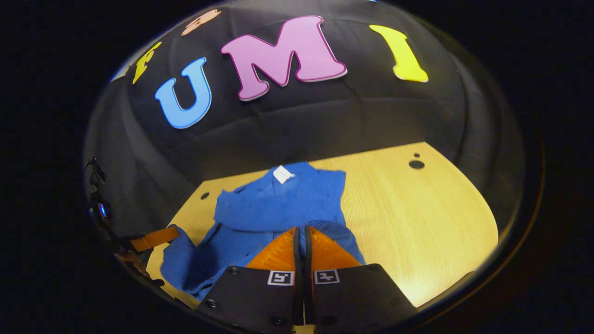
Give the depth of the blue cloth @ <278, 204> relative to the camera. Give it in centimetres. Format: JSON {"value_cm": 40.0}
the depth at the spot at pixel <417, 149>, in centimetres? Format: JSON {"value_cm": 43.1}
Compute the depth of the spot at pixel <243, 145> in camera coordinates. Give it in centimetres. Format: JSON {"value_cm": 54.5}
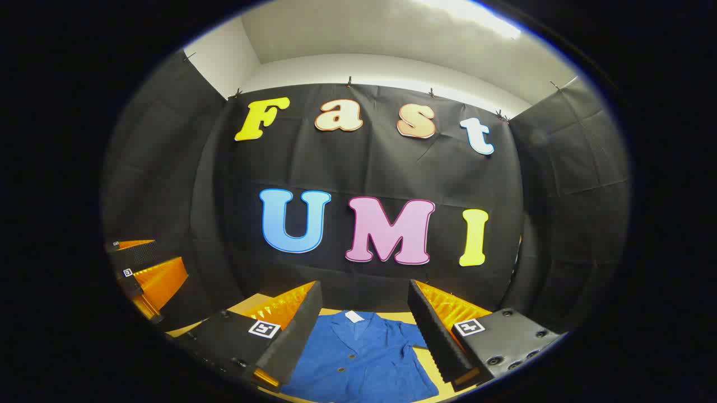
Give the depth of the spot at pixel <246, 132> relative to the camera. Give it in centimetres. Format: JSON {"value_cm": 79.5}
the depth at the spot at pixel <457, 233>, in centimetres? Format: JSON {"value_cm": 70.5}
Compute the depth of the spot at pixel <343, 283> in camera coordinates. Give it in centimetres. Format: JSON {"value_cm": 70.9}
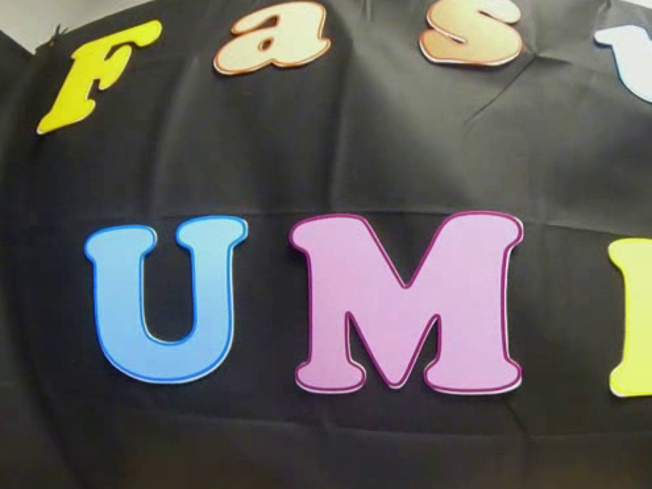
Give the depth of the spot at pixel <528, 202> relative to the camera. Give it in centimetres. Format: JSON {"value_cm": 62.4}
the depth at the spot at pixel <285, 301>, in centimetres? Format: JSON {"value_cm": 65.2}
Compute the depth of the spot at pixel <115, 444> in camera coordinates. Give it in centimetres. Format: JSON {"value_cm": 68.0}
